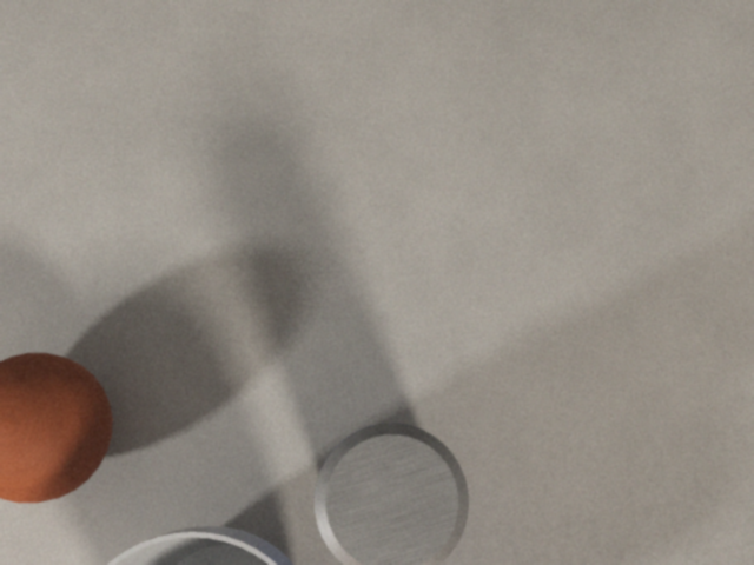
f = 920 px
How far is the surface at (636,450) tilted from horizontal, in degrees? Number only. 0
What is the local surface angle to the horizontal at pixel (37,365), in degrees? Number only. 55
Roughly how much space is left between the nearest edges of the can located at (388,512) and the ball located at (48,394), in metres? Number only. 0.099
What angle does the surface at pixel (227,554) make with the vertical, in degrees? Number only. 90
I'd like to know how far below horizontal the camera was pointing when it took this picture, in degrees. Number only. 80
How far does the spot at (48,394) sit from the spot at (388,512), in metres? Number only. 0.164
